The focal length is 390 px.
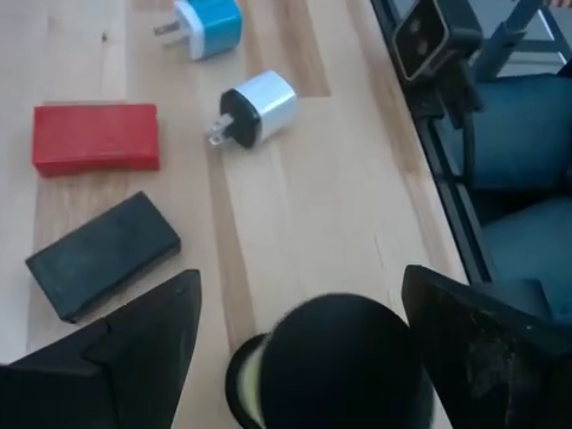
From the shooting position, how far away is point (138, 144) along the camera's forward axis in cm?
20.0

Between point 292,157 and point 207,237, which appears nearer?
point 207,237

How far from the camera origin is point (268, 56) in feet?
0.864

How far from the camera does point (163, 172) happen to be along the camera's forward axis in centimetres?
21.5

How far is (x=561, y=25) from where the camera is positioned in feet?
5.809

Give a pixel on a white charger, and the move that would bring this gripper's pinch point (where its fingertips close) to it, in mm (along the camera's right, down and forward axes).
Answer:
(259, 106), offset (-21, -78, 99)

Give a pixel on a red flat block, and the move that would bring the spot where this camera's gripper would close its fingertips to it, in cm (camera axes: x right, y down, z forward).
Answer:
(94,135), offset (-10.6, -6.1, 8.7)

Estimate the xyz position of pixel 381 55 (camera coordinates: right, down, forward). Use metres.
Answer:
(0.070, -0.117, 0.286)

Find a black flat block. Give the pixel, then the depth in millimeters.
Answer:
(103, 253), 176 millimeters

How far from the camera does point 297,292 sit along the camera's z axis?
0.671 ft

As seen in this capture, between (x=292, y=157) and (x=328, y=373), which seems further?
(x=292, y=157)

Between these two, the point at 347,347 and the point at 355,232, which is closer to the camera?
the point at 347,347

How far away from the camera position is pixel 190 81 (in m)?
0.243

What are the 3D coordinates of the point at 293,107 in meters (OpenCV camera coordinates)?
(0.004, -0.062, 0.225)

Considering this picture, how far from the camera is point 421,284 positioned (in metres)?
0.097

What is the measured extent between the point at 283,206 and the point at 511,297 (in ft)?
0.455

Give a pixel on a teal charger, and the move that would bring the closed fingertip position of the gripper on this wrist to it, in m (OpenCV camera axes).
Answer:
(207, 24), offset (-0.053, -0.134, 0.119)

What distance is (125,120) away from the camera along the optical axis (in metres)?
0.204

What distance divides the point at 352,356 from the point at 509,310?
33mm

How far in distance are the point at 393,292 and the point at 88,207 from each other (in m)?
0.171

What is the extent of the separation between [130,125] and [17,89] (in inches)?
3.04
